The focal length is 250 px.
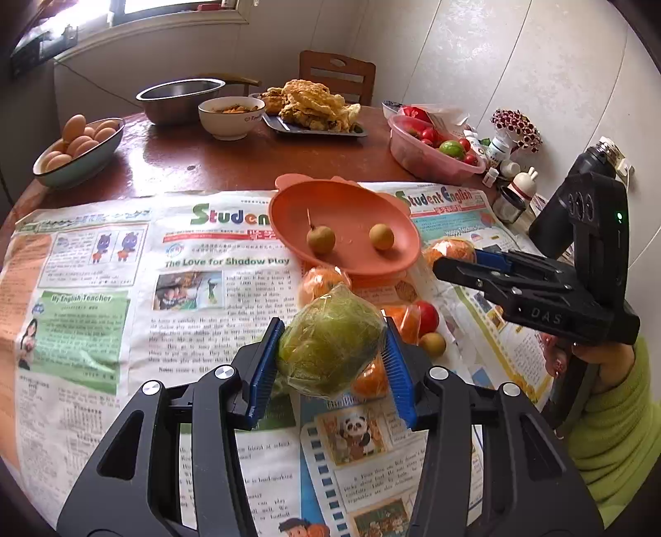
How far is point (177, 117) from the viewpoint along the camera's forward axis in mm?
347

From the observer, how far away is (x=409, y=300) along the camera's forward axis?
23.6 centimetres

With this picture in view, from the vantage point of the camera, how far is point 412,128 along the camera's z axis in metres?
0.48

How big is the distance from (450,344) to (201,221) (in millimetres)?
268

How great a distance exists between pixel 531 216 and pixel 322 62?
1052mm

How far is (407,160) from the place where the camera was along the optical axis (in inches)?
16.15

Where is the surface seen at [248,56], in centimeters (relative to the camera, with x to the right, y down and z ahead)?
(-38.4, -97.3, 84.9)

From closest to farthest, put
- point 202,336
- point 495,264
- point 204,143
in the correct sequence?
point 202,336 → point 495,264 → point 204,143

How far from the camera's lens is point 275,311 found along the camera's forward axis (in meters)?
0.20

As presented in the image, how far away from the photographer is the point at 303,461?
0.419ft

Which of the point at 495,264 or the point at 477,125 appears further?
the point at 477,125

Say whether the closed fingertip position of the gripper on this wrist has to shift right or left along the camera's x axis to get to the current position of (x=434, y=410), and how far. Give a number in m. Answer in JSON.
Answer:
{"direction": "right", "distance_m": 0.032}

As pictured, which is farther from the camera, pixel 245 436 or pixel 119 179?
pixel 119 179

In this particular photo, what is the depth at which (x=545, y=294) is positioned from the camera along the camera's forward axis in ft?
0.36

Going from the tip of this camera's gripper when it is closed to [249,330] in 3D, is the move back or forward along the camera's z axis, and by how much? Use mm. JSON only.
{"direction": "forward", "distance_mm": 48}

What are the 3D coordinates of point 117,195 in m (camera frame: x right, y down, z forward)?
(-0.270, -0.088, 0.231)

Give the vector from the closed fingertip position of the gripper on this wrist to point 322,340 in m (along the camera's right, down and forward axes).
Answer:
(-0.003, -0.007, -0.041)

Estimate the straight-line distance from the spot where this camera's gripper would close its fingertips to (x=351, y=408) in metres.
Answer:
0.07

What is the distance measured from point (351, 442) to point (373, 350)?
9.7cm

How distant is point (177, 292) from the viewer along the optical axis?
0.18 m

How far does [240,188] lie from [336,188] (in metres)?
0.12

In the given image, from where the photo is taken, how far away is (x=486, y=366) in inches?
8.08

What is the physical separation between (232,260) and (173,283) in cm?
5.7

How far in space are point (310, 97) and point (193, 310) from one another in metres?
0.44

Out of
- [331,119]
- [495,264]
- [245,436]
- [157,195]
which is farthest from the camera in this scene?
[331,119]

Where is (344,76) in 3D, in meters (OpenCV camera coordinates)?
(0.074, -0.960, 1.040)

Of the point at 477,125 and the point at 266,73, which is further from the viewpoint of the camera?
the point at 266,73
